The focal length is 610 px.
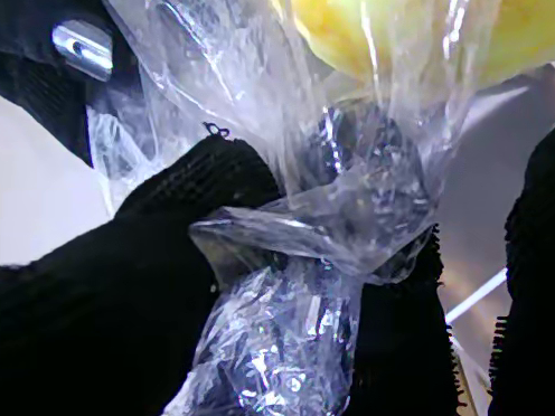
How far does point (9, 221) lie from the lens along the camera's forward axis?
0.82 meters

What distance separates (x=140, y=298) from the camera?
0.249 feet

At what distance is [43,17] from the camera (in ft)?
0.58

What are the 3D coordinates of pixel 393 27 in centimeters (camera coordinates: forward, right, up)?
(9.7, 1.9, 2.8)

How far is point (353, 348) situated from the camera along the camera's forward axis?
102mm

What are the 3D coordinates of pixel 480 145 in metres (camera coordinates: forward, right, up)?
(0.538, 0.184, 0.057)

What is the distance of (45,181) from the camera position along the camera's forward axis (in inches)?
31.74

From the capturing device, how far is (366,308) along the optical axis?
0.335ft

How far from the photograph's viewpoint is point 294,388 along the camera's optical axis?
0.350 ft

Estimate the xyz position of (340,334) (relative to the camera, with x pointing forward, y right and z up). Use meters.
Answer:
(0.103, 0.011, -0.022)

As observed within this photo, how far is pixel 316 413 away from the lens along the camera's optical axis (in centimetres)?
10.4

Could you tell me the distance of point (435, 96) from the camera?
0.10m
